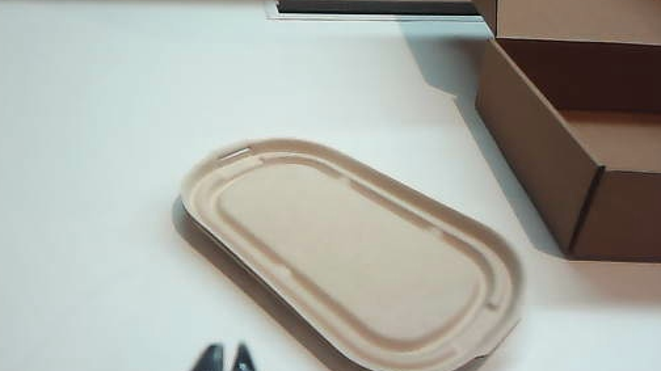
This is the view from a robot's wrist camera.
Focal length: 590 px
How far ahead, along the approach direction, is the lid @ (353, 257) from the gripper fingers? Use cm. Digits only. 18.5
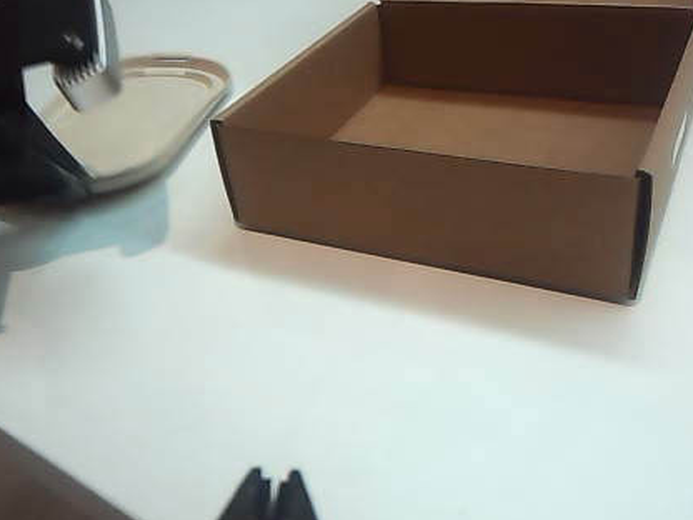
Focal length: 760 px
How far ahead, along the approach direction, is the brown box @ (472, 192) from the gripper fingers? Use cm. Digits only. 21.3
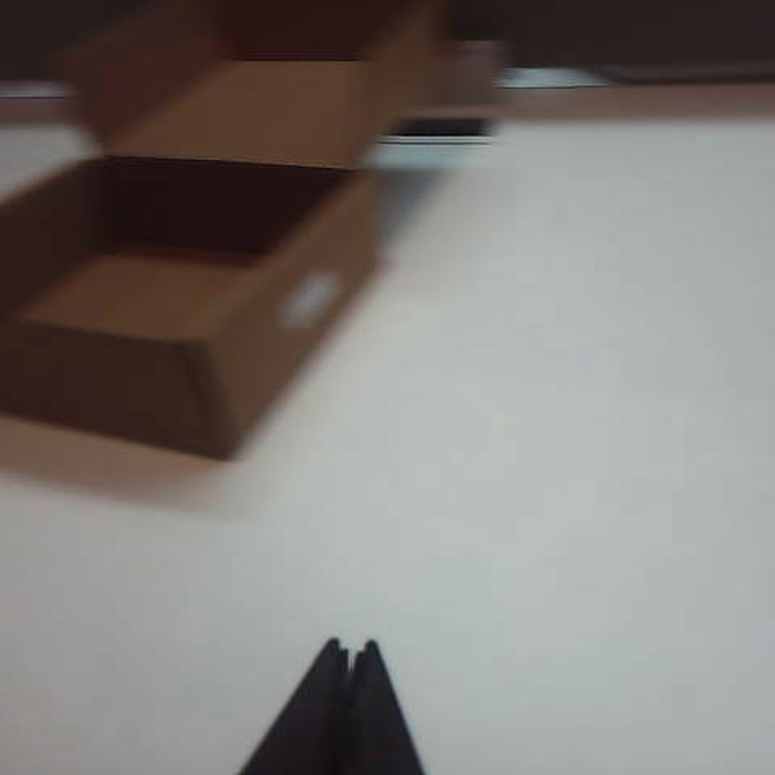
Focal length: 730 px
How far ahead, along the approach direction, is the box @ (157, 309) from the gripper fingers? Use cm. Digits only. 32.3
